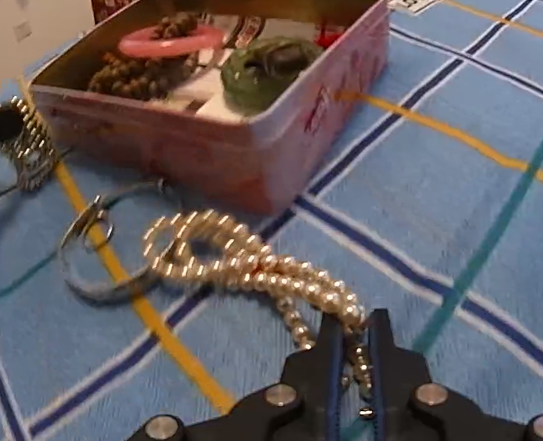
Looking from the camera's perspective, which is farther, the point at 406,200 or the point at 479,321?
the point at 406,200

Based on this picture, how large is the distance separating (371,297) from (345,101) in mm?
101

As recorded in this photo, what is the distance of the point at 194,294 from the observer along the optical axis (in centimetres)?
14.6

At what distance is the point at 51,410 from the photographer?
4.66 inches

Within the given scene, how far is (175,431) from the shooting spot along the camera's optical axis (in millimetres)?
68

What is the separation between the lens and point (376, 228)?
0.480ft

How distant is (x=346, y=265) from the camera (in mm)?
139

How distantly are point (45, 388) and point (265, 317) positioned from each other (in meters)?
0.099

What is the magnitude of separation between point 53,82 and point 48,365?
0.192 m

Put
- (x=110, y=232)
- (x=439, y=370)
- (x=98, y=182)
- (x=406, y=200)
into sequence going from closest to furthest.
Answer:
1. (x=439, y=370)
2. (x=406, y=200)
3. (x=110, y=232)
4. (x=98, y=182)

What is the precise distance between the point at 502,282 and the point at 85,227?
191 mm

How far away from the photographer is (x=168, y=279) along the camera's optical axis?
15.2 centimetres

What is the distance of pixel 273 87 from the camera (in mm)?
192

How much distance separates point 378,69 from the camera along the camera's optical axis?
0.688 feet

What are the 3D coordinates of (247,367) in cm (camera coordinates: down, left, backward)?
(5.0, 1.0, -12.5)

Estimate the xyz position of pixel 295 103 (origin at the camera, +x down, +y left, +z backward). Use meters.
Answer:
(-0.044, -0.008, -0.140)

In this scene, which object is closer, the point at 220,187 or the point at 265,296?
the point at 265,296
